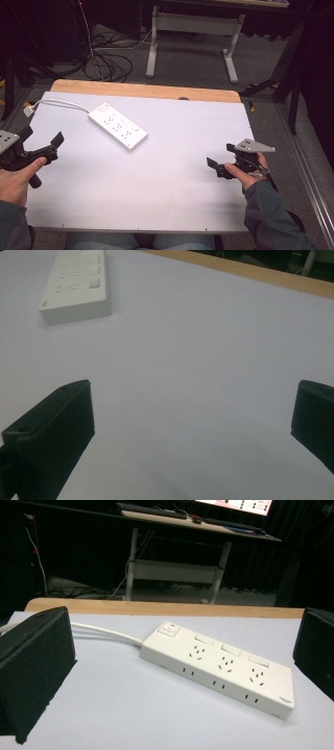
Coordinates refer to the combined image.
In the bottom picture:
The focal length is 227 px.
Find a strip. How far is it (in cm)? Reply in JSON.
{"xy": [218, 669], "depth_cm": 31.5}
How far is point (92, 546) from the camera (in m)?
1.79
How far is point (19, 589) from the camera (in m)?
1.27
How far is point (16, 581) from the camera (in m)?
1.24
